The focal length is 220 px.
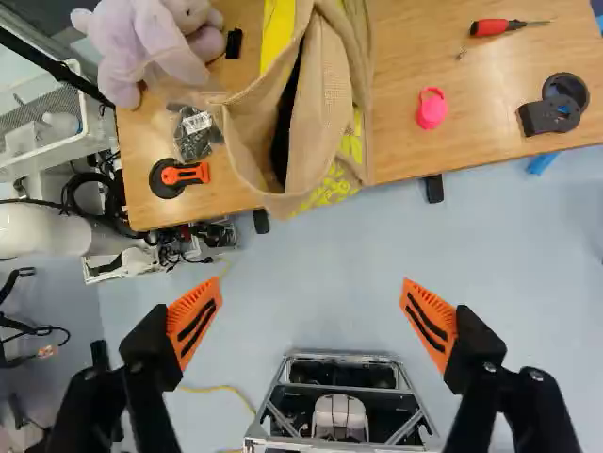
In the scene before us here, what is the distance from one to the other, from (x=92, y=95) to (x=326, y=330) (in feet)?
4.01

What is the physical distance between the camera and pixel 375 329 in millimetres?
1142

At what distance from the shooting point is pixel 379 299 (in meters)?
1.14

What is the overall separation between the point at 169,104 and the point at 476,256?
135.8cm

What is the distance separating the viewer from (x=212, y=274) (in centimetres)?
124.1

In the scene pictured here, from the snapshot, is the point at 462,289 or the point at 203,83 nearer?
the point at 203,83

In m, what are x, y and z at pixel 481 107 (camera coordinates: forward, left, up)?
(0.443, -0.349, 0.256)

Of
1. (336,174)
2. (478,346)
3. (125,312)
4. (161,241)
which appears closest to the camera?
(478,346)

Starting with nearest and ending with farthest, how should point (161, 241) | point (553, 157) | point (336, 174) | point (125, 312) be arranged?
1. point (336, 174)
2. point (161, 241)
3. point (553, 157)
4. point (125, 312)

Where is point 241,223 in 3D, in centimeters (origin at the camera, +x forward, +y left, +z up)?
(122.9, 36.9, 6.2)

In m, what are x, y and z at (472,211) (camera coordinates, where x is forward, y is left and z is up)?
(1.108, -0.815, 0.113)

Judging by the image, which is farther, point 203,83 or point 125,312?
point 125,312

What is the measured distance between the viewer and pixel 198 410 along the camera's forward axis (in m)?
1.23

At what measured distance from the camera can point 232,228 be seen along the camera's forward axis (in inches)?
44.13

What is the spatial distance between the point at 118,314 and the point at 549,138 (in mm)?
1947

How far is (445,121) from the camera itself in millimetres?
451

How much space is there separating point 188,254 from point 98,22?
63.5 cm

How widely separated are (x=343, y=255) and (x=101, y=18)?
3.570ft

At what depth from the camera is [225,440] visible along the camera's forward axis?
47.49 inches

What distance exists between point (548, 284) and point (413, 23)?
132.8cm

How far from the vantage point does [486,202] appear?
110.2 cm

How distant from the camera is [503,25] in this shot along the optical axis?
1.388 ft
